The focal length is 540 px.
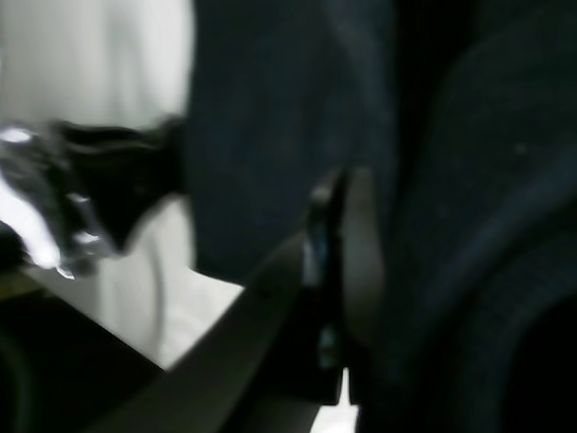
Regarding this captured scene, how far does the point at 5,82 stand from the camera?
63.9 cm

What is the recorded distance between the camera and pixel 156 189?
0.351 metres

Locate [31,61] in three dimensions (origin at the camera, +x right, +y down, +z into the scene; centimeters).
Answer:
(-23.3, -14.3, 57.9)

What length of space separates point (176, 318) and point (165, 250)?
0.051m

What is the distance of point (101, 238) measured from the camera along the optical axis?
1.133 feet

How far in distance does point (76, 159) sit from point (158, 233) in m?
0.100

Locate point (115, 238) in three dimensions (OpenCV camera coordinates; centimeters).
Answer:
(-9.9, 1.4, 34.8)

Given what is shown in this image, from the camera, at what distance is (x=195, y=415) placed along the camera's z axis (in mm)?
62

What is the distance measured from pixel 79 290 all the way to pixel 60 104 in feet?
0.551

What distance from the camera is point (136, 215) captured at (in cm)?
35.1

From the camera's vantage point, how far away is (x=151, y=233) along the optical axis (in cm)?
43.6

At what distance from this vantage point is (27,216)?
33.0 cm

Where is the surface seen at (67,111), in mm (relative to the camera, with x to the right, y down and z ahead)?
(-187, -90, 532)

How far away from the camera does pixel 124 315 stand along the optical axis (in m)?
0.487

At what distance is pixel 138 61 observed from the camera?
43.1 cm
